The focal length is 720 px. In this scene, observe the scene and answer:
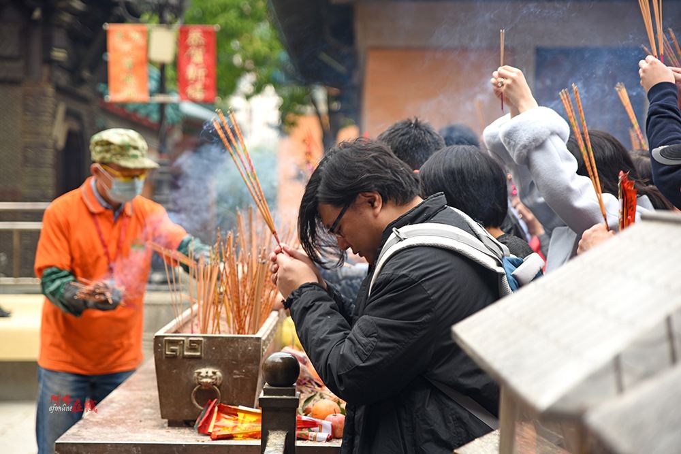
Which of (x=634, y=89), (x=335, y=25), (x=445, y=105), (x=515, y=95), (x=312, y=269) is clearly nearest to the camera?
(x=312, y=269)

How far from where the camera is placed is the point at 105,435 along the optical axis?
2418 mm

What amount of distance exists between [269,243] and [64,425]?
124 centimetres

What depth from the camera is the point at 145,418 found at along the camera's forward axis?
105 inches

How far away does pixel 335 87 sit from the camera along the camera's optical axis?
13602 millimetres

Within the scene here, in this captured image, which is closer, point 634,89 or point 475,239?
point 475,239

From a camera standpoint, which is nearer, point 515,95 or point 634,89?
point 515,95

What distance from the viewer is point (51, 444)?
10.7ft

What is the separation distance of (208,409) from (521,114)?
1.47 meters

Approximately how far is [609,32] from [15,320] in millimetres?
5364

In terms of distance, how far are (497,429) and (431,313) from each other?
303mm

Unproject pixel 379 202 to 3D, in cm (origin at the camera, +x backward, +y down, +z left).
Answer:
(-188, -6, -10)

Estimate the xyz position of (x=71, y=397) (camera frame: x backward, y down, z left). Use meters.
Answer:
(-3.36, 0.79, 1.25)

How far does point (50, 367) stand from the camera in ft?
11.1

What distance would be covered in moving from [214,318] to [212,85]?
32.4 ft

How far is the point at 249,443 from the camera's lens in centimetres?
236

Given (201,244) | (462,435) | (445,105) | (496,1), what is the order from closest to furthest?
1. (462,435)
2. (201,244)
3. (496,1)
4. (445,105)

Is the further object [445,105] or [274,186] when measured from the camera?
[445,105]

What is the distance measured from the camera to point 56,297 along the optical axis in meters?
3.23

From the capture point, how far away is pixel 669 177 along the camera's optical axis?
2.01 m

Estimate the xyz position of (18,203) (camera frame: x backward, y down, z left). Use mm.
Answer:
(-9617, -317, 4277)

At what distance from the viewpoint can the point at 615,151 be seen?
249 cm

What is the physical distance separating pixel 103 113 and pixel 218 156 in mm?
9693
